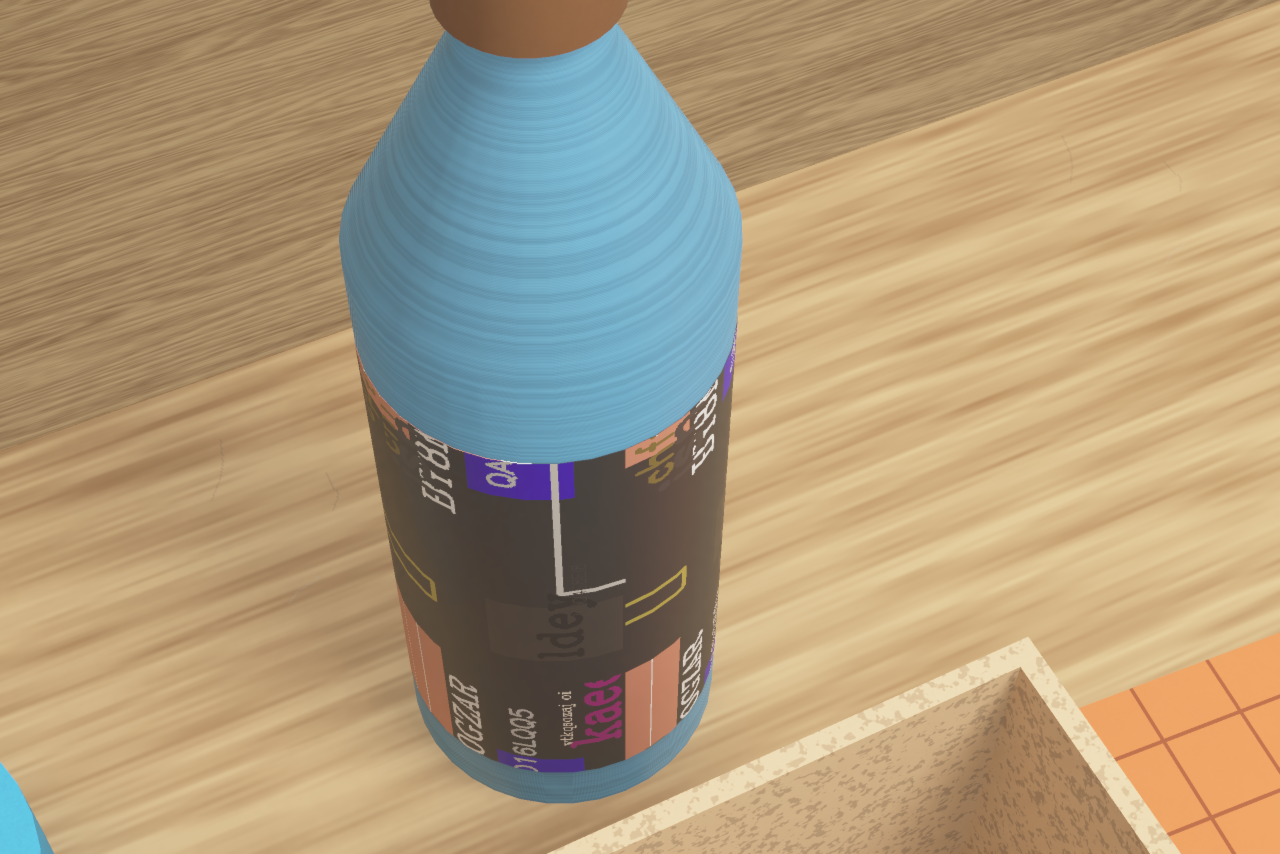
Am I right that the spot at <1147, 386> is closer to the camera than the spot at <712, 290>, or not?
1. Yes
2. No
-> 2. No
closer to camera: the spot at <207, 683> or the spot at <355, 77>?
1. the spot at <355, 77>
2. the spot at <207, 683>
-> 2. the spot at <207, 683>
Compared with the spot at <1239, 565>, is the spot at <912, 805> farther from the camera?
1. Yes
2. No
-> 2. No
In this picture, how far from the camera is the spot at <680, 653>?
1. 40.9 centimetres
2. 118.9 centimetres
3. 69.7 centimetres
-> 1. 40.9 centimetres
